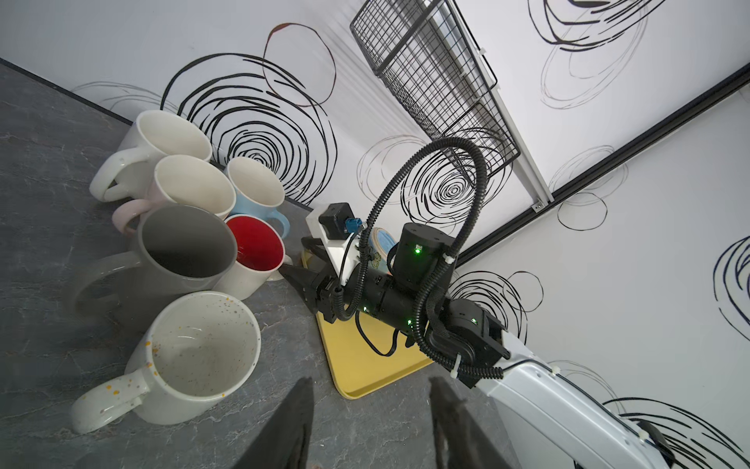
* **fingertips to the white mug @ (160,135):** 40.5 centimeters.
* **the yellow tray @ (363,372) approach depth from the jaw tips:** 25.0 centimeters.
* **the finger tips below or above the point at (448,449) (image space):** Above.
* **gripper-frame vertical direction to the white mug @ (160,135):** Up.
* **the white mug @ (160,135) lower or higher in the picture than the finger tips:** Higher.
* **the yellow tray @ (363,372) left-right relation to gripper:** Left.
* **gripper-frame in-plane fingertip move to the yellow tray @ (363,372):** Left by 1.1 centimeters, down by 31.2 centimeters.
